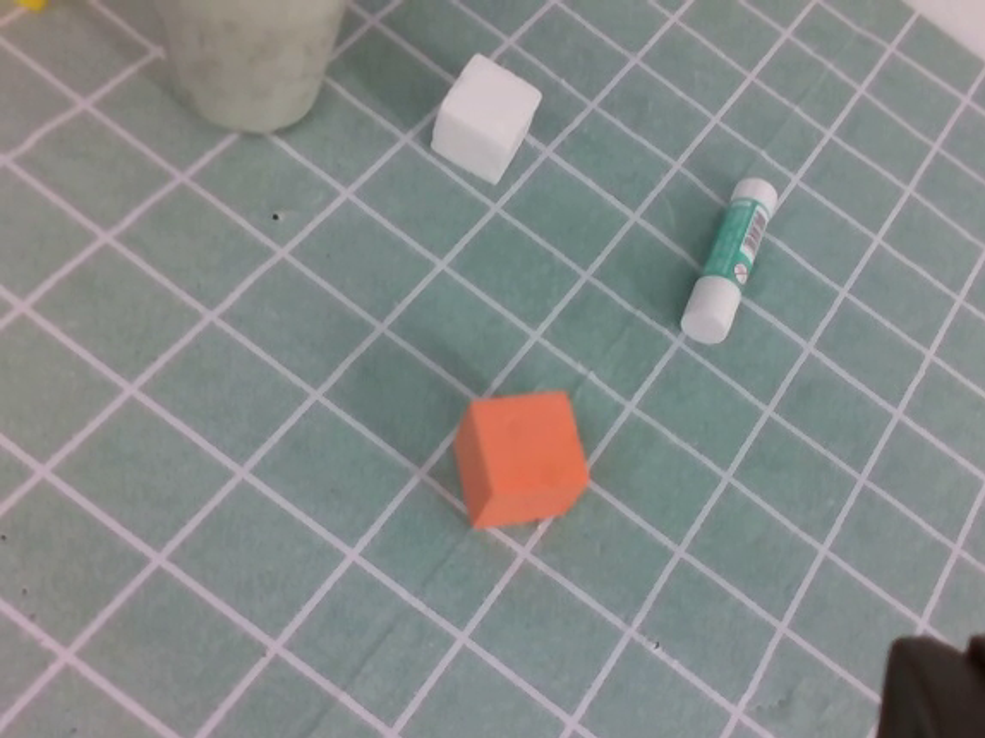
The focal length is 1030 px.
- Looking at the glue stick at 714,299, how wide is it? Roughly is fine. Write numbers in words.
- nineteen millimetres
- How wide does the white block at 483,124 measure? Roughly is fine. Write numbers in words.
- thirty-five millimetres
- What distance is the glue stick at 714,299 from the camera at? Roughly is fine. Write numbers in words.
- four hundred forty-two millimetres
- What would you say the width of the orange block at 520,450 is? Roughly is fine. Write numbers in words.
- forty-seven millimetres
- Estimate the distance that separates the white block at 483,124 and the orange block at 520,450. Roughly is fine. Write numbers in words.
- one hundred fifty-two millimetres
